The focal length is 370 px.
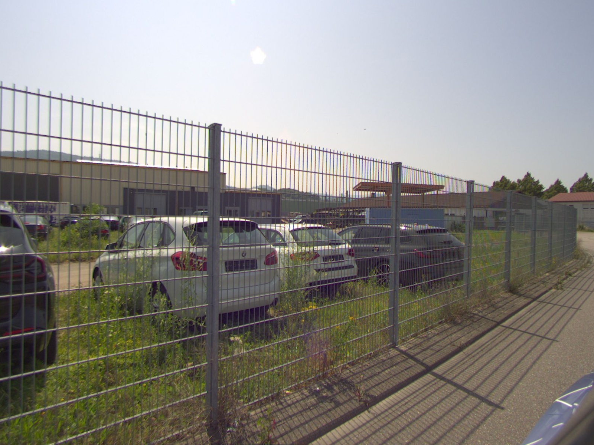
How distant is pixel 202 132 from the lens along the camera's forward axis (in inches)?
98.3

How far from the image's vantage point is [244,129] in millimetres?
2738

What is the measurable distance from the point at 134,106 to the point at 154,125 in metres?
0.17

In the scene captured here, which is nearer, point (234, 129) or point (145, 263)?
point (234, 129)

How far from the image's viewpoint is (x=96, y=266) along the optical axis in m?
6.80

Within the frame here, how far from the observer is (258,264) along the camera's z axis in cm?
508

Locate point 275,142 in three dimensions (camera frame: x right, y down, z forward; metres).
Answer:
(-0.18, -0.62, 2.97)

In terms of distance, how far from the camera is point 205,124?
8.52 ft

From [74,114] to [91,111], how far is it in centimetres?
11

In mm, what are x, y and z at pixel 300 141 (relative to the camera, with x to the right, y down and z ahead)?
(21, -654, 3108)

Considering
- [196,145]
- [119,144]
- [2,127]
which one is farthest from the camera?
[196,145]

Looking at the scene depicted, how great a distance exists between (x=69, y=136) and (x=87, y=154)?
0.12 meters

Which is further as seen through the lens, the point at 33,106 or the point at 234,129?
the point at 234,129

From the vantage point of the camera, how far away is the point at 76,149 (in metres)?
1.97

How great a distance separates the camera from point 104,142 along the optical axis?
6.69ft

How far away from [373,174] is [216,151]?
1976mm

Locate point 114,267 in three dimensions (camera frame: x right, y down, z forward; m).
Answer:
(-2.64, 0.64, 5.17)

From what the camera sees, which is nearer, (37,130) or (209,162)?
(37,130)

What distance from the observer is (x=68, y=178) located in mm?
1896

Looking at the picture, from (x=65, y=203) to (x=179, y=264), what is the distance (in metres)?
2.47

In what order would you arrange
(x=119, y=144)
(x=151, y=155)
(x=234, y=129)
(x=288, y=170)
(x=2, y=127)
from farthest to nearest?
(x=288, y=170) → (x=234, y=129) → (x=151, y=155) → (x=119, y=144) → (x=2, y=127)

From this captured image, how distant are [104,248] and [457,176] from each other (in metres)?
5.08

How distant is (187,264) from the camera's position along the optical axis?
429 centimetres
